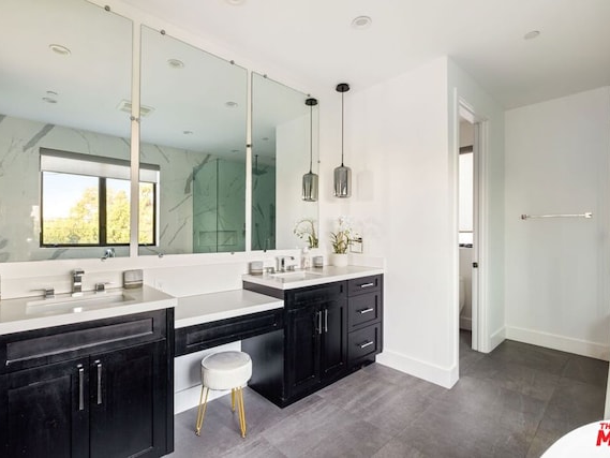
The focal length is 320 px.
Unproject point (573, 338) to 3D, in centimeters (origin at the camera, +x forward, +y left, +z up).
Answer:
(333, -280, -114)

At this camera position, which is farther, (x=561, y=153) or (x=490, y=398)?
(x=561, y=153)

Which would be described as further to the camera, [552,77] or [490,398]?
[552,77]

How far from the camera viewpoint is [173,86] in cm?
232

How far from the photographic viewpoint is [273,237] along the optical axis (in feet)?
9.68

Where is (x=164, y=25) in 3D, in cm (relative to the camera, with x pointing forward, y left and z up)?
(221, 98, 142)

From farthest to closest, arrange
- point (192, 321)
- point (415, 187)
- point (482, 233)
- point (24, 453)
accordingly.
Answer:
point (482, 233), point (415, 187), point (192, 321), point (24, 453)

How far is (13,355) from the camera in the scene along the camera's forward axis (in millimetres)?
1278

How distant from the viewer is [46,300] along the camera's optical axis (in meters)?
1.68

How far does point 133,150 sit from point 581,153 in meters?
4.18

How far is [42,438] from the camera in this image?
134 centimetres

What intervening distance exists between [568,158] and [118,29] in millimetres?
4243

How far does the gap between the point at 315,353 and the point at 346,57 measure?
95.5 inches

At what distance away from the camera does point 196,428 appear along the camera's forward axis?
6.68 ft

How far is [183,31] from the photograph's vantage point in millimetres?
2304

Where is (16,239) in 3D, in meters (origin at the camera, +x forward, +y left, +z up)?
(1.70, 1.56, -0.06)

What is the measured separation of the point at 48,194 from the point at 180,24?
146cm

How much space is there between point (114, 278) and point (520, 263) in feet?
13.3

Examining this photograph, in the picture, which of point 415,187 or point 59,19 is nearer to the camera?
point 59,19

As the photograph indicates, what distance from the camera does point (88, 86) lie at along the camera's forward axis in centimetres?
195

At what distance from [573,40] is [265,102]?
2.44 metres

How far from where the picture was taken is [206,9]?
6.88 feet

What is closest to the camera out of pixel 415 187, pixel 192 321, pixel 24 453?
pixel 24 453
